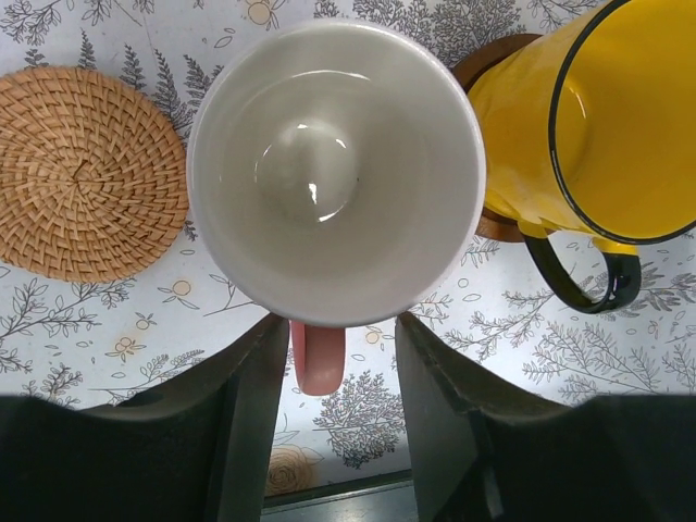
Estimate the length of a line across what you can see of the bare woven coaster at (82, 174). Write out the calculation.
Actual span ≈ 9.6 cm
Edges: (94, 71), (94, 282)
Apparent span = 282 − 71 = 211 px
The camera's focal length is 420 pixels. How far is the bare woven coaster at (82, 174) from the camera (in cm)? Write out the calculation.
Depth = focal length × actual span ÷ apparent span = 420 × 9.6 ÷ 211 = 19.1 cm
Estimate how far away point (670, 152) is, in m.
0.178
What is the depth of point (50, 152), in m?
0.188
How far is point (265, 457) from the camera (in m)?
0.115
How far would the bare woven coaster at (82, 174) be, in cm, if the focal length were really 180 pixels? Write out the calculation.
Depth = focal length × actual span ÷ apparent span = 180 × 9.6 ÷ 211 = 8.2 cm
